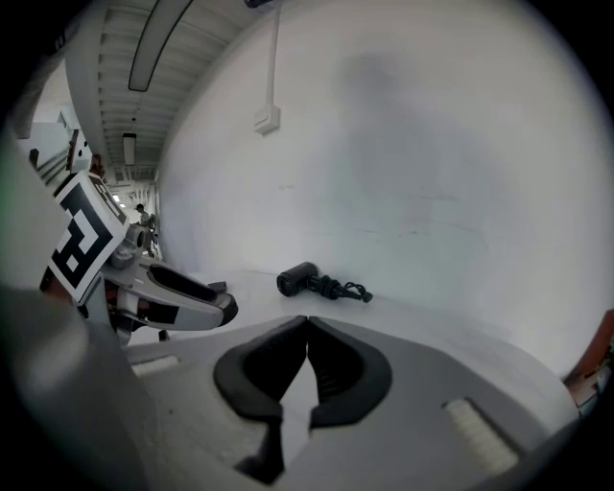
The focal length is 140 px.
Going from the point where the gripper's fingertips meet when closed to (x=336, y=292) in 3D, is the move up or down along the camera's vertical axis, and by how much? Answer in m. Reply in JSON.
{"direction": "down", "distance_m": 0.066}

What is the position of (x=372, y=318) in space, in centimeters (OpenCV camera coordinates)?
(14.1, 16.2, 28.9)

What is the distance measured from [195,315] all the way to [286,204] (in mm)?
414

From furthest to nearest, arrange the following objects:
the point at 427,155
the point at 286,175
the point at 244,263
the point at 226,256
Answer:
the point at 226,256 > the point at 244,263 > the point at 286,175 > the point at 427,155

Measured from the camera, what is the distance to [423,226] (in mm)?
285

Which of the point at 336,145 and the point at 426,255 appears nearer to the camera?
the point at 426,255

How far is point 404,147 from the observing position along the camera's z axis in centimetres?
26.6

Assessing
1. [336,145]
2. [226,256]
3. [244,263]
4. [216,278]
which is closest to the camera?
[336,145]

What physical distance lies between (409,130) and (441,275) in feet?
1.173

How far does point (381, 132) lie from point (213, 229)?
3.026 ft

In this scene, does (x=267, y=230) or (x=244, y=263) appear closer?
(x=267, y=230)

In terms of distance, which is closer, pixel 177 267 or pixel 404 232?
pixel 404 232

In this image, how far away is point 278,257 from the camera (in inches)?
21.04

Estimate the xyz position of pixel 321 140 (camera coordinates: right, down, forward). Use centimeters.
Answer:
(3.6, -30.6, 36.1)

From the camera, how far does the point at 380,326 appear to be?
0.264m

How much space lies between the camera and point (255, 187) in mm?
527

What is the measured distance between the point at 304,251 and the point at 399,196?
31.6cm

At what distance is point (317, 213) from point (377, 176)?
19.2 cm

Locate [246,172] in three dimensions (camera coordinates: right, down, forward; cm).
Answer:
(-26.5, -31.2, 53.8)

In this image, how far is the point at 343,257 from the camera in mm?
405

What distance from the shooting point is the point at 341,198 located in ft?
1.230

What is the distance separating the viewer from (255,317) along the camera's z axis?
0.309 meters

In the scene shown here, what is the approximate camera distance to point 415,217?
29.1cm

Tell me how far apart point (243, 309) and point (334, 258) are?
28.8 cm

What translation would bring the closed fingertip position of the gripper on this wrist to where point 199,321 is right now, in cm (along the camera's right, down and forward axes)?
(-10.5, 2.3, 1.0)

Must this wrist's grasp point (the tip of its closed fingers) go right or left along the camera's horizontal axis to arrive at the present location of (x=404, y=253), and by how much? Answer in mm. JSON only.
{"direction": "right", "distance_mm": 240}

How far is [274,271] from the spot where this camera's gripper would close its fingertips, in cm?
47.6
